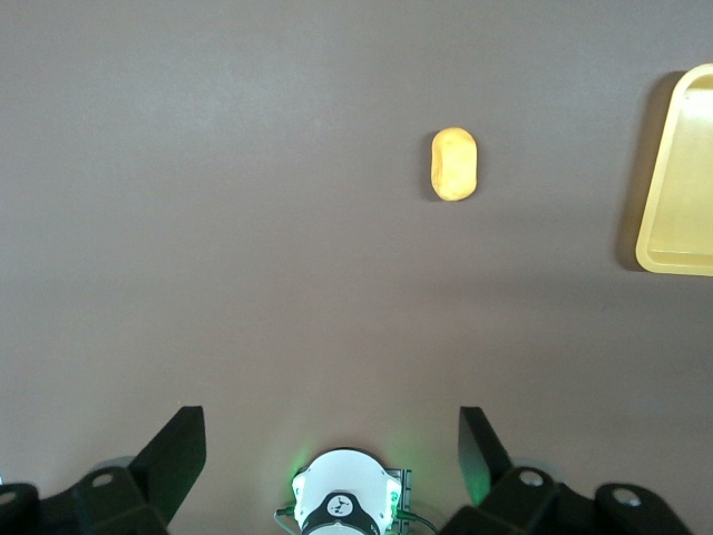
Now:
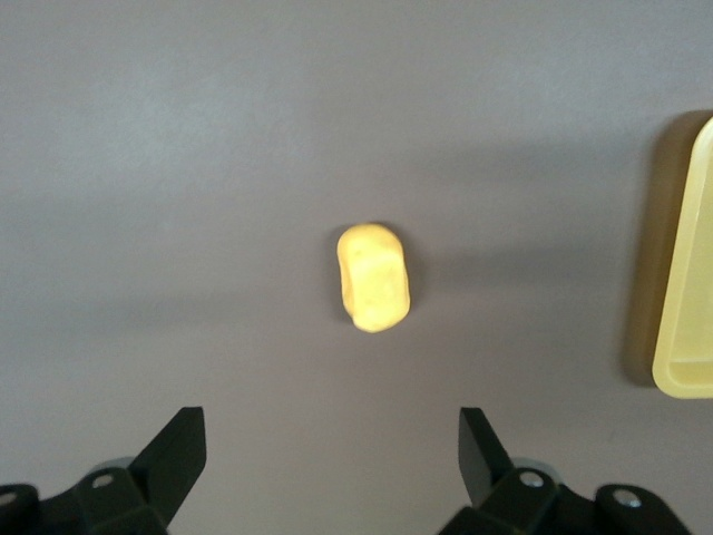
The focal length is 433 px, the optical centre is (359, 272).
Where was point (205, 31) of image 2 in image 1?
out of view
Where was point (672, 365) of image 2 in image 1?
[649, 251]
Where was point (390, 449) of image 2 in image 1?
[447, 298]
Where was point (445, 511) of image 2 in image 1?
[480, 351]
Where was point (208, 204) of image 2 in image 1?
[351, 107]
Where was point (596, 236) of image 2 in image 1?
[605, 152]
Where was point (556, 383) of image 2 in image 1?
[568, 258]
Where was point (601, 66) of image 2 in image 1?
[618, 36]
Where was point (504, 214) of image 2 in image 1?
[544, 131]
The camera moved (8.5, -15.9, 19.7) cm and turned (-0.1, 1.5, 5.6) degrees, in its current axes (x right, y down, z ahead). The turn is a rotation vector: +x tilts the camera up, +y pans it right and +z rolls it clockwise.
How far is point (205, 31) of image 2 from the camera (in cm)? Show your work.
Same point in image 1: out of view, so can't triangulate
Depth ≈ 33.9 cm
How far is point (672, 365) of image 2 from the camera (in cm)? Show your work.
Same point in image 1: (649, 251)
Lens distortion: small
With the camera's turn undone = (649, 251) rotated by (0.1, -1.5, -5.6) degrees = (630, 223)
Disparity in y = 223 - 365 = -142 px
Pixels from centre = 223 - 272 = -49 px
Depth = (focal length * move down - pixels from centre * move ahead) / disparity = (433 * (-15.9) - (-49) * 19.7) / (-142) = (-6884.7 - (-965.3)) / (-142) = -5919.4 / (-142) = 41.7 cm
